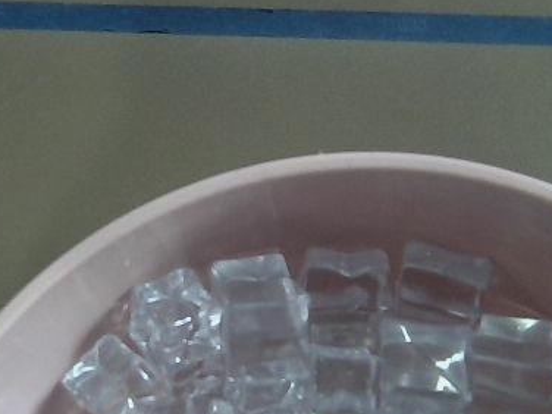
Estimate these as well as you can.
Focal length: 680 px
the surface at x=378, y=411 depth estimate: 0.175 meters
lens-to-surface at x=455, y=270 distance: 0.181 meters
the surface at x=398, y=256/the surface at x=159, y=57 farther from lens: the surface at x=159, y=57
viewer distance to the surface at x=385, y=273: 0.185 meters
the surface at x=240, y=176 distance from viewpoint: 0.138 meters
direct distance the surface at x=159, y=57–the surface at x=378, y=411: 0.141 meters
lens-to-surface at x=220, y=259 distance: 0.181 meters
